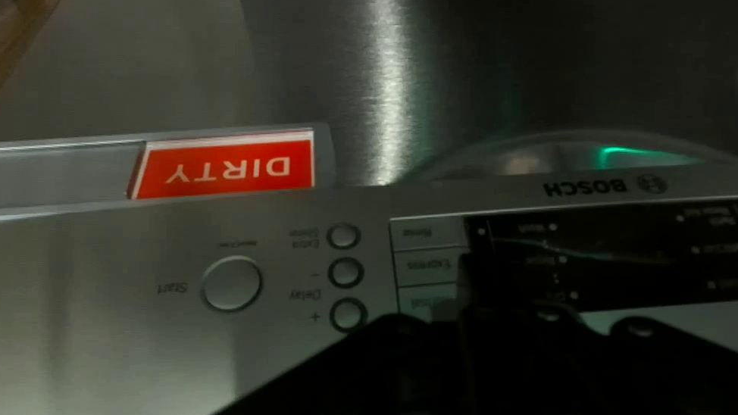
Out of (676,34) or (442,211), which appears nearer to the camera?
(442,211)

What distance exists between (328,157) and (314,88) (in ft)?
0.213

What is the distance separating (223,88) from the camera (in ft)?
0.970

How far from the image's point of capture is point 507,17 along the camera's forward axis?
0.360 metres

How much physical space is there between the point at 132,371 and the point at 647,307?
0.176 meters

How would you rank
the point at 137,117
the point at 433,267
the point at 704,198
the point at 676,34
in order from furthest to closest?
the point at 676,34 → the point at 137,117 → the point at 704,198 → the point at 433,267

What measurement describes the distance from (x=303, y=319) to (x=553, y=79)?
0.673ft

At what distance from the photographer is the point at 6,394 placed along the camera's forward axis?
0.581 ft

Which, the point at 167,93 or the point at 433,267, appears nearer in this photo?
the point at 433,267

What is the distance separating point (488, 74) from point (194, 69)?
16.2 centimetres

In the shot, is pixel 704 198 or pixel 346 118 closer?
pixel 704 198

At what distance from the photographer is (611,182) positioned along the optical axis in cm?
22.6

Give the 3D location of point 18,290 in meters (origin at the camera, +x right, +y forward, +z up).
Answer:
(-0.125, 0.200, -0.030)

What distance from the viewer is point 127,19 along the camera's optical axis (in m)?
0.349

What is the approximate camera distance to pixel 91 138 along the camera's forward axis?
0.839ft

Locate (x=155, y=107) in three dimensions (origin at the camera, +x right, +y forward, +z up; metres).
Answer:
(-0.107, 0.283, 0.050)

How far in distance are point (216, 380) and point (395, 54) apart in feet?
0.713

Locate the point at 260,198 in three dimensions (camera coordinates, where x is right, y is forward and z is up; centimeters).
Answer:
(-4.3, 22.2, 0.3)

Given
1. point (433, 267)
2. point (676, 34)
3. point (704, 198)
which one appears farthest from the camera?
point (676, 34)

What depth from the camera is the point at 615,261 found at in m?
0.203

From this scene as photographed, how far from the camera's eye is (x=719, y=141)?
10.72 inches

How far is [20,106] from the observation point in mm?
281

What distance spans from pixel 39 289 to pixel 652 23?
1.205 ft
